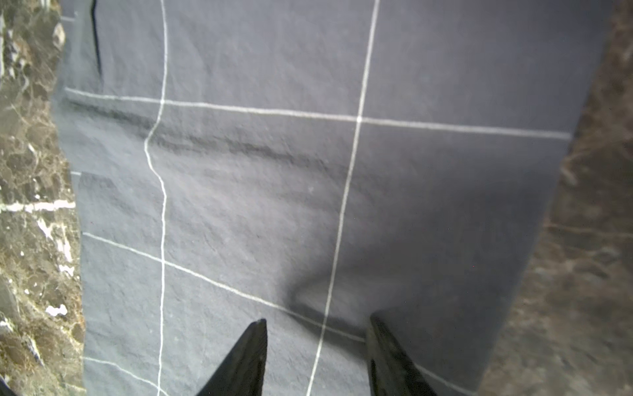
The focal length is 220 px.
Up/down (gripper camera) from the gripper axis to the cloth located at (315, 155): up
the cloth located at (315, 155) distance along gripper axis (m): 0.030
